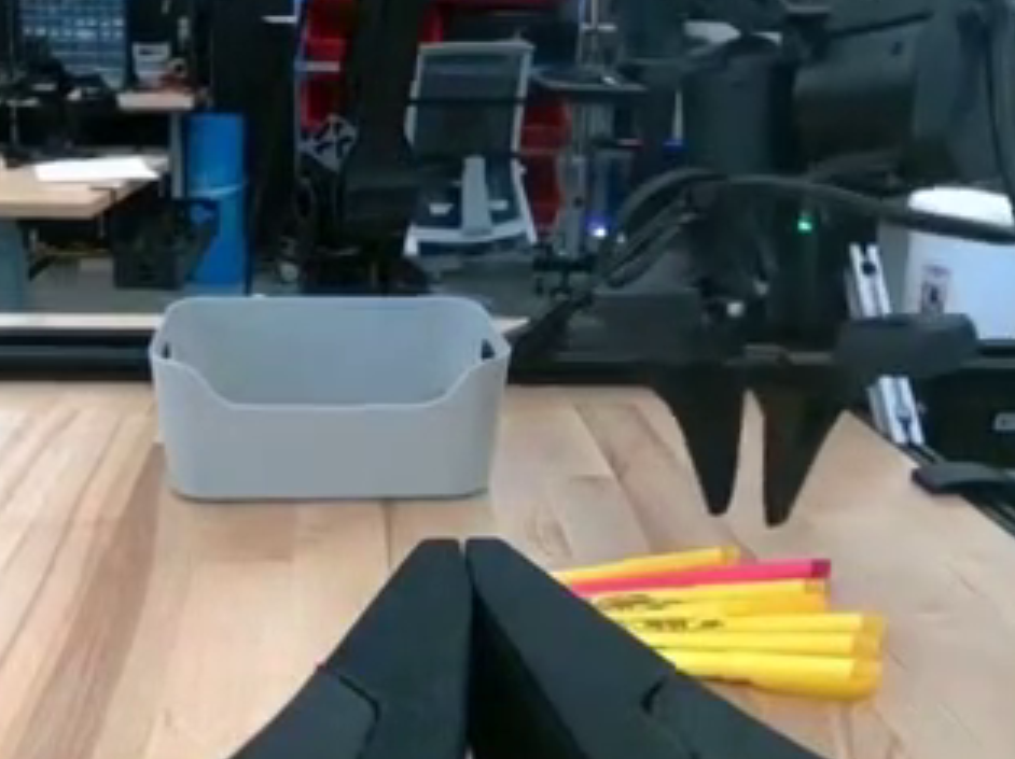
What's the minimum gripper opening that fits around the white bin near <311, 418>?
0.184 metres

